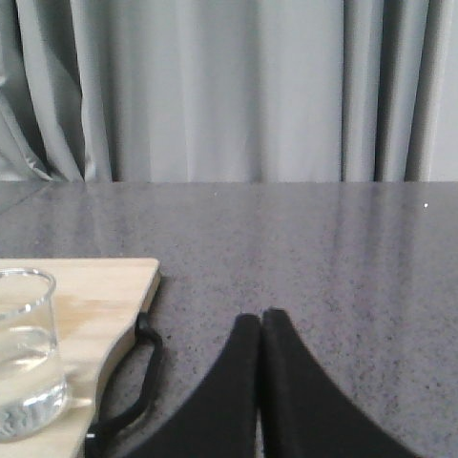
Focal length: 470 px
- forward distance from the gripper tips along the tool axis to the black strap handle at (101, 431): 7.1 centimeters
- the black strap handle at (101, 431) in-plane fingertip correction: 7.5 centimeters left / 9.6 centimeters down
